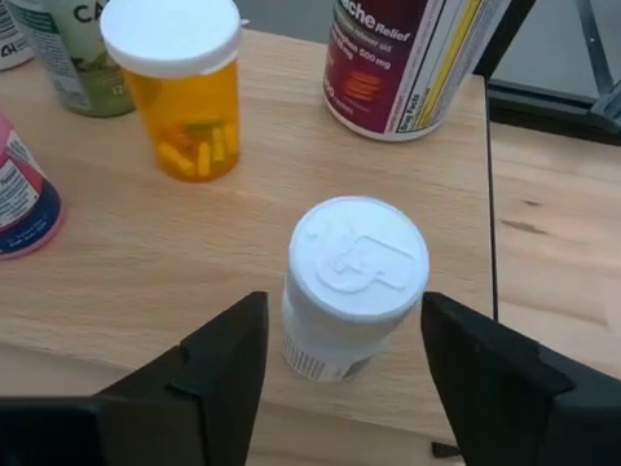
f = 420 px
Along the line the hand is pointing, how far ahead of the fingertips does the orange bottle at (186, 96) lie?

about 5.5 cm

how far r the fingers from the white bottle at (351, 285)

about 1.9 cm

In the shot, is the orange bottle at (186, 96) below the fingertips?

no

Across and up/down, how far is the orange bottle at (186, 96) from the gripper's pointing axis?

left: 5.3 cm, up: 5.0 cm

